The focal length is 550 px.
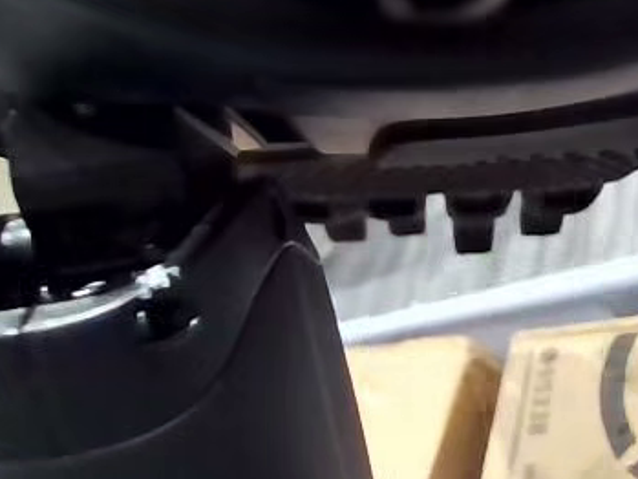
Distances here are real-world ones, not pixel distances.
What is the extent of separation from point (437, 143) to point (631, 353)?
177mm

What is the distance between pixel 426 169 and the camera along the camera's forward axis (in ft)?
0.239

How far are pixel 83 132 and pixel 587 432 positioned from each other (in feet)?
0.657

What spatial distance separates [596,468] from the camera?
182 mm

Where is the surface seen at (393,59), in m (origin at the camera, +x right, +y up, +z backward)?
(0.007, 0.018, -0.054)

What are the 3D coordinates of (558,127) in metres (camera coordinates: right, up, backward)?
(0.029, 0.013, -0.064)

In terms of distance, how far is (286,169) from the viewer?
7.5cm

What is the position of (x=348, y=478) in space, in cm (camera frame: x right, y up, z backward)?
(0.4, -3.1, -6.8)

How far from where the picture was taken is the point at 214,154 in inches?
2.54

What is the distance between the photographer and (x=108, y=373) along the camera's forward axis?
5.2 centimetres

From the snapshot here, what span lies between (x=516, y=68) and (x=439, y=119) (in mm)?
11

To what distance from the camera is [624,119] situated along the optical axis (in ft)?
0.204

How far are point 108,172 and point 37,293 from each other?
0.057ft

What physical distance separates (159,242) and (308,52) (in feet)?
0.085

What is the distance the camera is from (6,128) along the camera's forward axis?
0.066 metres

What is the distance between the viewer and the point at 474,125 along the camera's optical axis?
64 mm

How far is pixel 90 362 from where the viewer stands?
0.169 feet

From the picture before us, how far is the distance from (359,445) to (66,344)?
0.041 m
